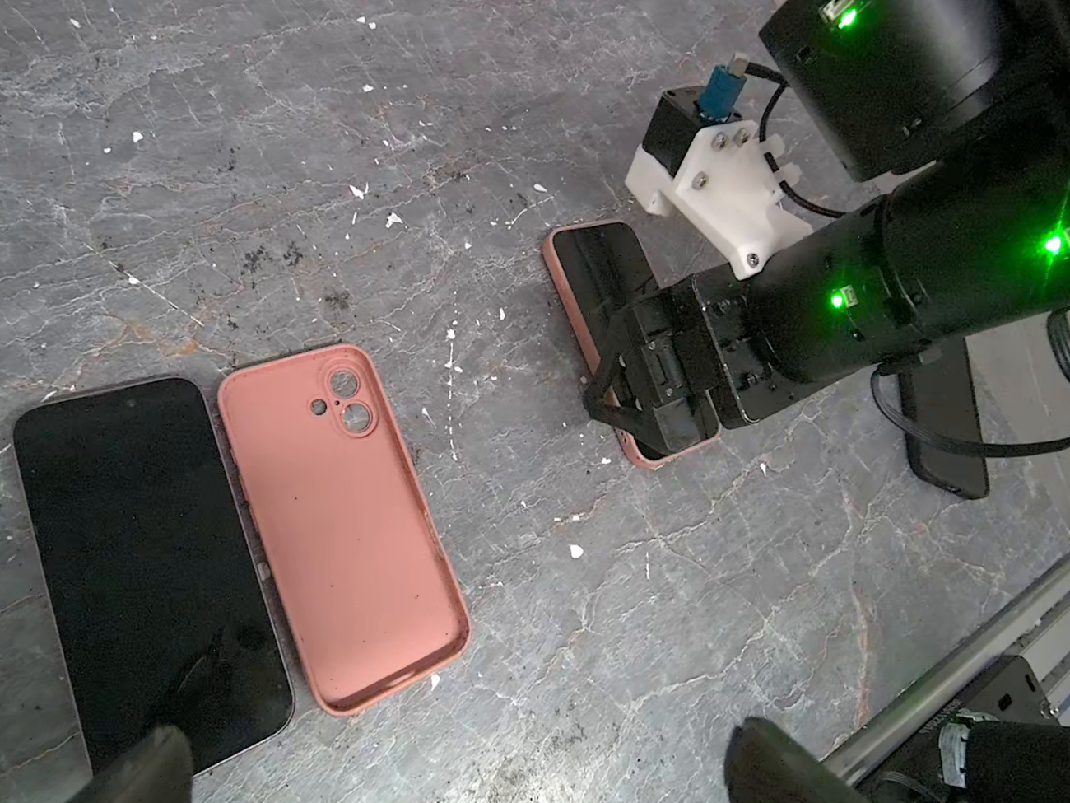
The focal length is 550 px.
Could a parallel gripper set to 1 inch close around the empty case? (Y/N)
N.
Compare the bare phone with the empty case: which one is closer to the camera?
bare phone
What's the end-to-end length of the empty case (inches)? Round it.
6
What size is the bare phone along its longest edge (inches)? Round it.
6
